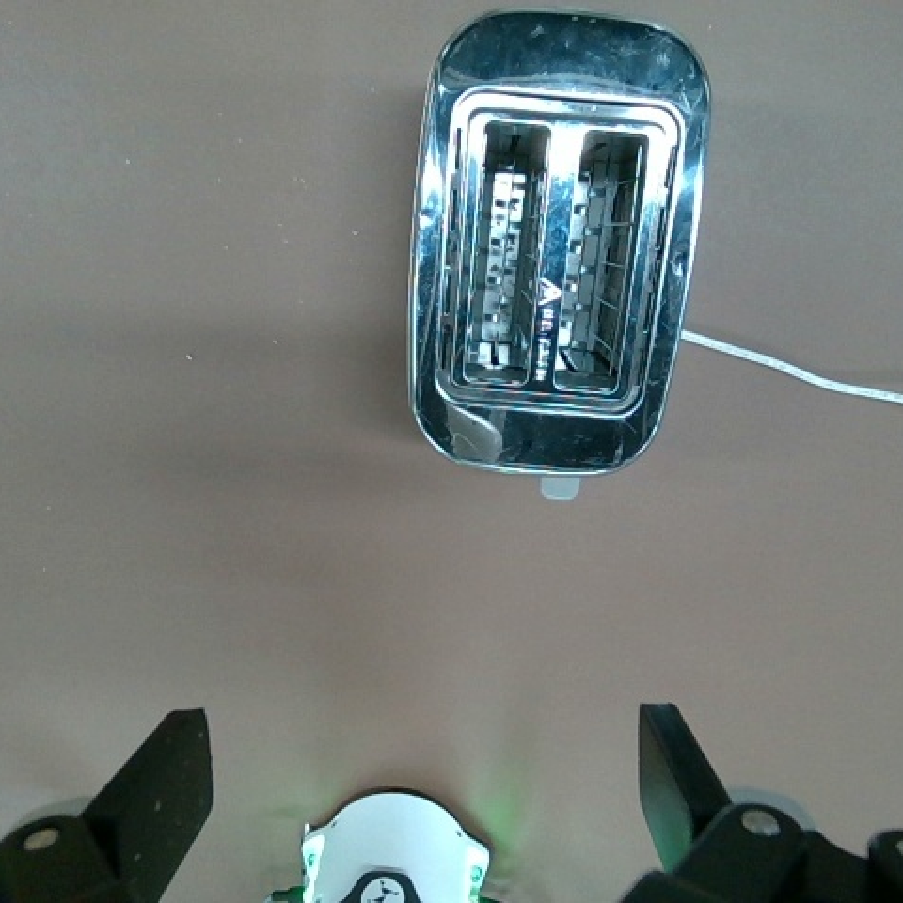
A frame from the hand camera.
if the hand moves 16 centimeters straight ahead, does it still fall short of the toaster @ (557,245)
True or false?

true

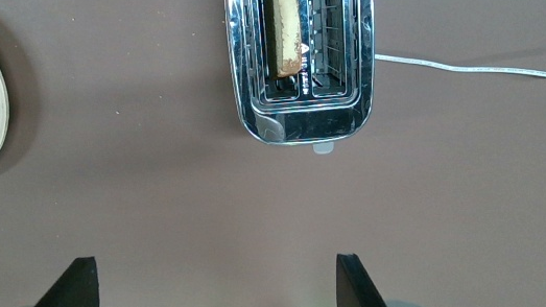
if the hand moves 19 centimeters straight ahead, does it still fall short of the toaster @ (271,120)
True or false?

true

